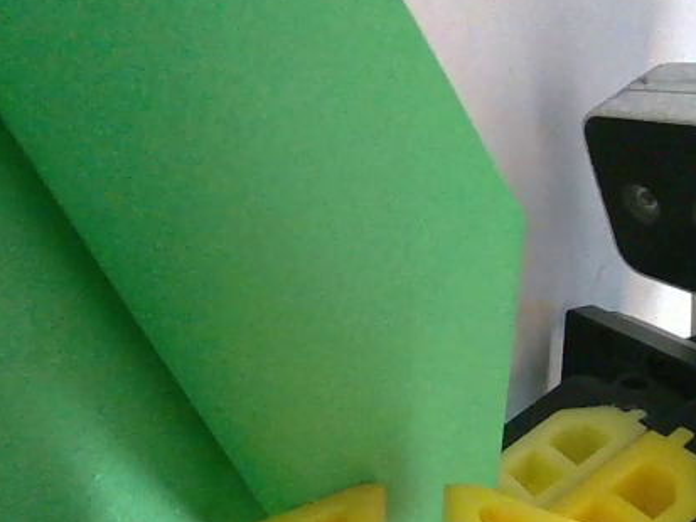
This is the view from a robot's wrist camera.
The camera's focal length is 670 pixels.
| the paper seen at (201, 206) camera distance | 2.6 in |
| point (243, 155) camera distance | 2.6 in |
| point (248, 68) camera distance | 2.5 in |
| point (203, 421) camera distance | 3.2 in |
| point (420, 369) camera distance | 3.6 in |
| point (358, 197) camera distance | 3.0 in |
